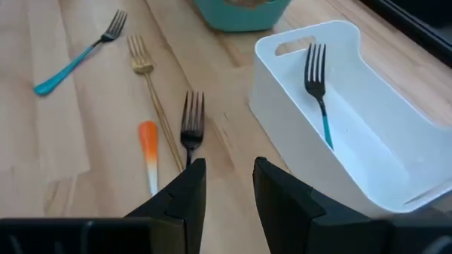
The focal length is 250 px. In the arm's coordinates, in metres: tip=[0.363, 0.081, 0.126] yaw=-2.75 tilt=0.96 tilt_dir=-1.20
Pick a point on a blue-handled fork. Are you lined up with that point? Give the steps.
Blue-handled fork: pixel (44, 88)
Spot straight below the gripper: (214, 231)
Gap right in the picture ≈ -0.212 m
Gap up in the picture ≈ 0.160 m
Picture right, in the arm's axes = (cos(yaw), sin(yaw)) = (cos(-2.75), sin(-2.75)) = (-0.924, -0.382)
Picture up, in the arm's axes = (-sin(yaw), cos(yaw)) = (0.382, -0.924)
Move = gap right × picture right + gap up × picture up = -0.212 × (-0.924, -0.382) + 0.160 × (0.382, -0.924) = (0.257, -0.067) m
Goal = tip + move = (0.363, 0.081) + (0.257, -0.067) = (0.620, 0.014) m
Length of the move = √(0.257² + (-0.067)²) = 0.266 m
Lined up (within 0.02 m)? 0.266 ≥ 0.02, so no
